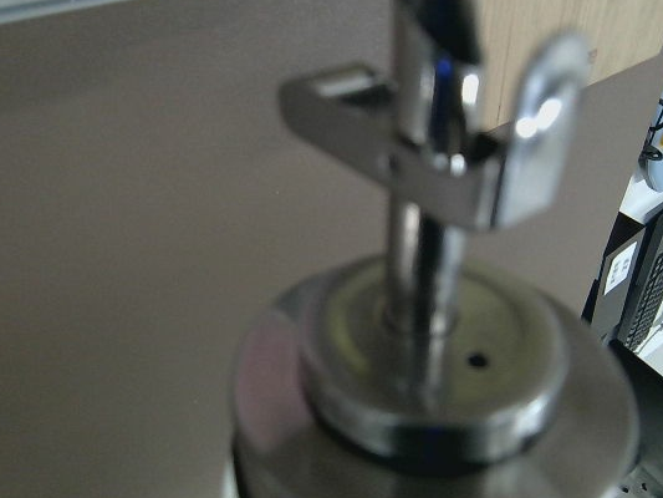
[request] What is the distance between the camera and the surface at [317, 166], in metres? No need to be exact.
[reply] 0.33 metres
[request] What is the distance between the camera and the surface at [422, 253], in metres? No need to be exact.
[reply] 0.11 metres
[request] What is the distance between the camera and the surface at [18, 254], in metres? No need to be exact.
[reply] 0.26 metres
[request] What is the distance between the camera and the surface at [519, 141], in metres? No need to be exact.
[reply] 0.10 metres
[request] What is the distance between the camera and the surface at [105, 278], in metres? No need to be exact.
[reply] 0.29 metres
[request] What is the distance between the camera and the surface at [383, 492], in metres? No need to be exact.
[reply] 0.11 metres
